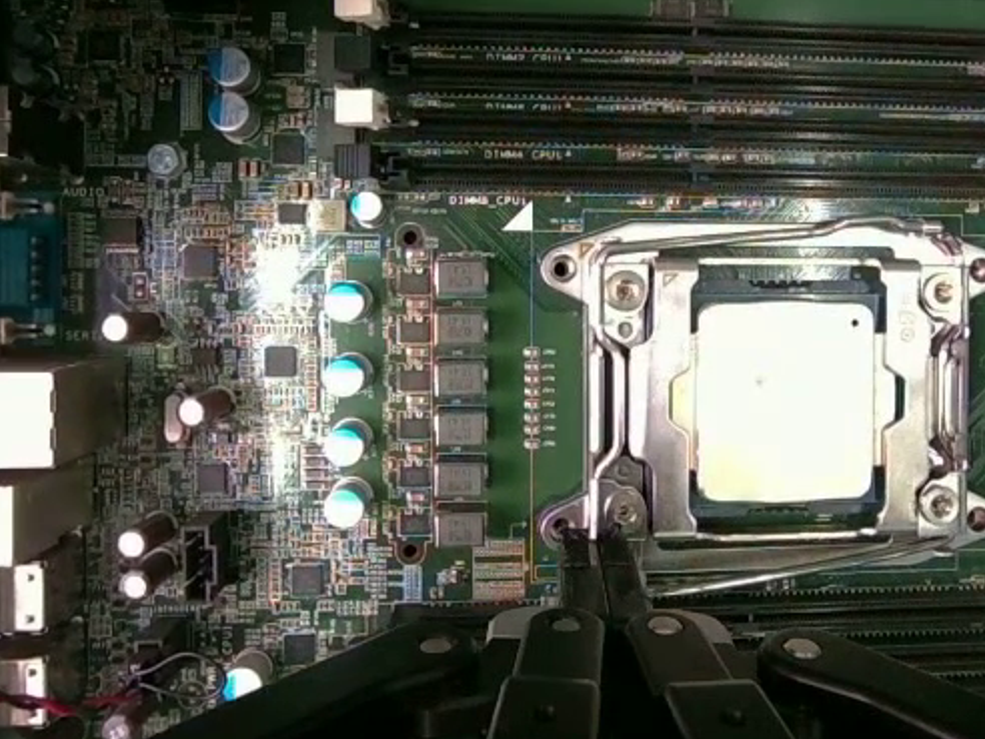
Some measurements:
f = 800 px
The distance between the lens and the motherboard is 16 cm.
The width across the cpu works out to 4 cm.
